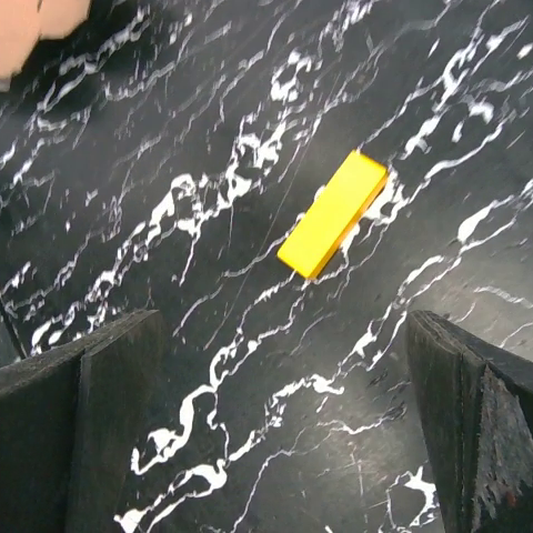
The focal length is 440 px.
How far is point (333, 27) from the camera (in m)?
0.340
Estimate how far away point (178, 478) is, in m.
0.306
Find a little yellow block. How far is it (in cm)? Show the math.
Pixel: (359, 180)
Endpoints: (293, 269), (373, 161)
Span in the image = √((373 − 293)² + (269 − 161)²) = 134 px
Actual span ≈ 8.9 cm
Depth = focal length × actual span ÷ span in the image = 440 × 8.9 ÷ 134 = 29.2 cm
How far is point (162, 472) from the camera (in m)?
0.311
